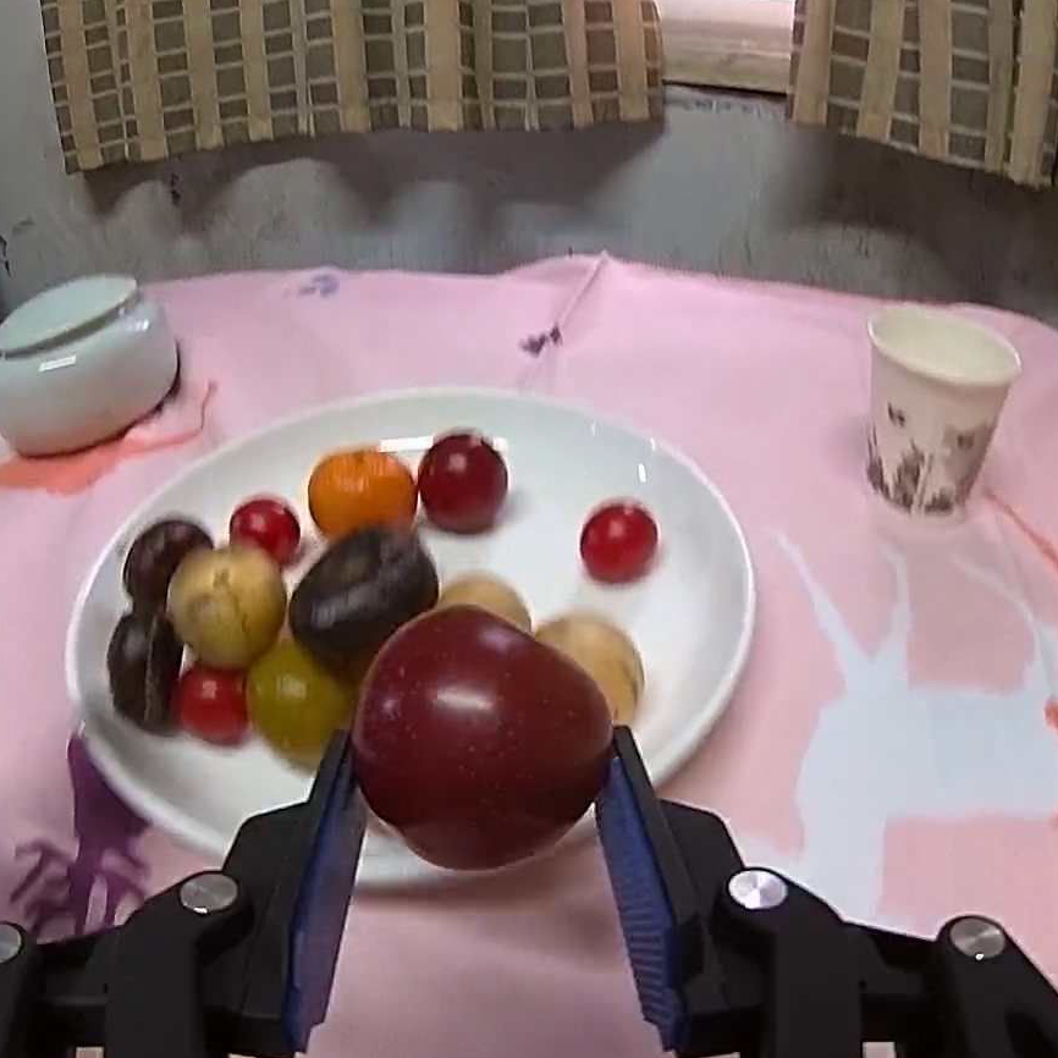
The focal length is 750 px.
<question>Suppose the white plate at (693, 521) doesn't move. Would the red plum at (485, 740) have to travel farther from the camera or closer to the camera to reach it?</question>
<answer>farther</answer>
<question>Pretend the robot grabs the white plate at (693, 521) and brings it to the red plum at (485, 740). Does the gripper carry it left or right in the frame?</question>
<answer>left</answer>
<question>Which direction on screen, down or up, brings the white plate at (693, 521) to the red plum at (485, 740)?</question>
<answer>down</answer>
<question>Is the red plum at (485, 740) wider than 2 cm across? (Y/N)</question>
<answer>Y</answer>
